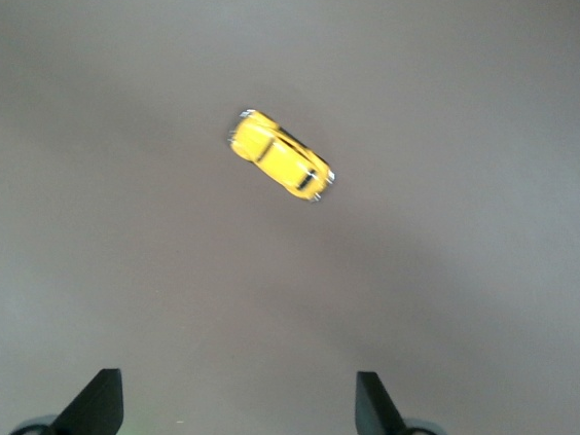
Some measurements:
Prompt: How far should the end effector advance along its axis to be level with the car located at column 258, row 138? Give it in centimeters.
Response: around 23.9 centimeters

